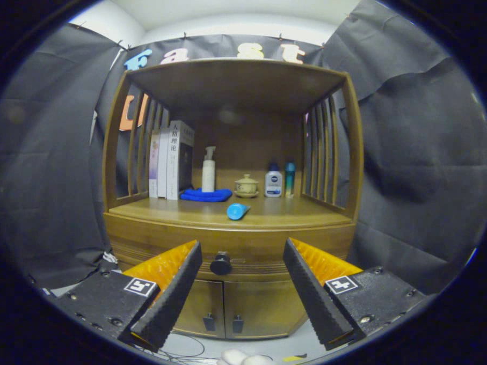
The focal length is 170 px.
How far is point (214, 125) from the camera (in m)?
0.62
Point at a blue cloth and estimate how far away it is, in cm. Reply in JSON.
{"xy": [193, 195], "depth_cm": 50.2}
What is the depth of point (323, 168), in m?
0.49
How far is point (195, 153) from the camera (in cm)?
62.7
